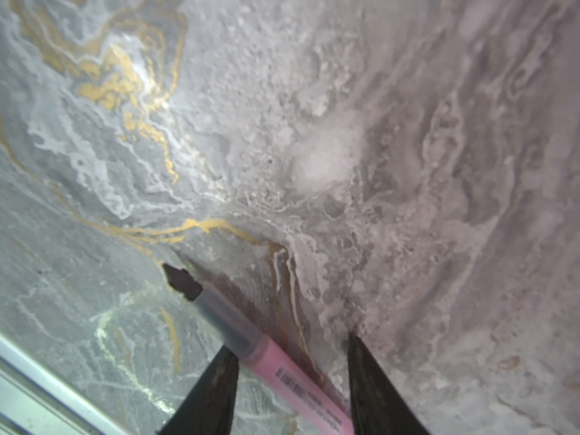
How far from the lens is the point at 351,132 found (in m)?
0.067

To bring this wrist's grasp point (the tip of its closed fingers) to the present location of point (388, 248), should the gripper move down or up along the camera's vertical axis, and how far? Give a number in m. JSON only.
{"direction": "up", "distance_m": 0.039}

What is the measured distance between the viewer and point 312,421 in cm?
10.6

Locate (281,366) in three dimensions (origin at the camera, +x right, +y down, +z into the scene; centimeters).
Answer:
(-0.3, 5.1, 9.1)

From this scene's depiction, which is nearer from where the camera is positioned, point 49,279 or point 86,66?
point 86,66

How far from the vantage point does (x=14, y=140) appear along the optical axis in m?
0.069

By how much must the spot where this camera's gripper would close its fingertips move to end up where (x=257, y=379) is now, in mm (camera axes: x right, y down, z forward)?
(-13, 15, 8)

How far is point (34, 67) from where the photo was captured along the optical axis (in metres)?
0.062

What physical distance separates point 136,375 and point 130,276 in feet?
0.154

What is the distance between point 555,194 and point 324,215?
7.0 centimetres

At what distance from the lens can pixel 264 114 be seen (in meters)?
0.065

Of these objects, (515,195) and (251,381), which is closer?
(515,195)

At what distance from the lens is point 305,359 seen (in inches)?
3.90

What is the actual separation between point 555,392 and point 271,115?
16.0 cm

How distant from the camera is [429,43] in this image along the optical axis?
0.195ft

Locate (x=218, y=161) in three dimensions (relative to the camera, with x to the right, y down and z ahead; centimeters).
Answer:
(-2.0, -1.5, 7.0)

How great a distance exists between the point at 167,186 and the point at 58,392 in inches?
4.22

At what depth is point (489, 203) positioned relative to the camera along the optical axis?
0.245 ft

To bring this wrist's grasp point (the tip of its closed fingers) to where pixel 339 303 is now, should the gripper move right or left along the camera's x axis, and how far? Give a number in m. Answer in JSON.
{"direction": "right", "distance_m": 0.019}

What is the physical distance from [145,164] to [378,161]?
6.8 centimetres

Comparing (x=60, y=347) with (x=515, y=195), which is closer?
(x=515, y=195)

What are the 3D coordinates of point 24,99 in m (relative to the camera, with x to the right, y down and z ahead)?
(-0.071, -0.029, 0.065)

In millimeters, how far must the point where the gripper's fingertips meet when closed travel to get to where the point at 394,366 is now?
45

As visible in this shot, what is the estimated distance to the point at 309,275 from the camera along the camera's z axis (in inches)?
3.32

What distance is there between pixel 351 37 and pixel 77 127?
0.076 meters
